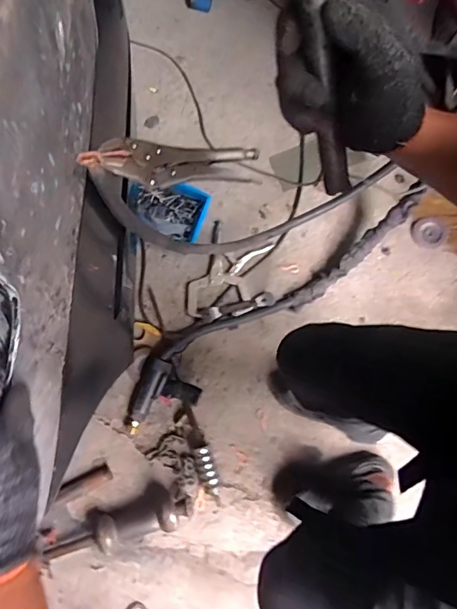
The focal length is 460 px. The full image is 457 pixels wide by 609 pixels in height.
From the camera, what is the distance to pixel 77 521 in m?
1.12

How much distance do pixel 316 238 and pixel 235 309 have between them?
0.30 metres

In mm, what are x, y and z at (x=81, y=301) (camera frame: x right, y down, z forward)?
(-366, -21, 1095)

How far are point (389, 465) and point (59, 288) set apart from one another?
99.7 cm

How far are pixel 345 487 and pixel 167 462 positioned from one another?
426 mm

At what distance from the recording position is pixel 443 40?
3.338 ft

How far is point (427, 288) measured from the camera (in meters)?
1.34

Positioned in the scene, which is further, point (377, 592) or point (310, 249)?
point (310, 249)

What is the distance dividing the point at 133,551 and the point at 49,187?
99.1 cm

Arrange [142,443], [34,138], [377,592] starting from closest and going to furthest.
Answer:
[34,138] → [377,592] → [142,443]

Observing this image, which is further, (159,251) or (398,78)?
(159,251)

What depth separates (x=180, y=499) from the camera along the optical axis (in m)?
1.14

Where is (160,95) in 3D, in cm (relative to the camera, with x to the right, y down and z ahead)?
(-21.8, -65.8, 132.4)

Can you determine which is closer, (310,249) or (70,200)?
(70,200)

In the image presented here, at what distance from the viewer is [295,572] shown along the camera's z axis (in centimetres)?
72.1

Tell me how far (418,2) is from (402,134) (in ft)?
3.25

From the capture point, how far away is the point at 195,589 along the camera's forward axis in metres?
1.14

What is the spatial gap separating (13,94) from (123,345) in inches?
33.54

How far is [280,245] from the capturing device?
1.27 metres

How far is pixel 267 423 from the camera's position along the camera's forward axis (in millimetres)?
1227

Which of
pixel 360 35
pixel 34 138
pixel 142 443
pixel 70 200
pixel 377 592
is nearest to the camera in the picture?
pixel 360 35

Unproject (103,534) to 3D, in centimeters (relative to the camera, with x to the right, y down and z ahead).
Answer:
(-28.9, 48.8, 107.0)

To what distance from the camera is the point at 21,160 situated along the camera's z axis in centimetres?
35.1
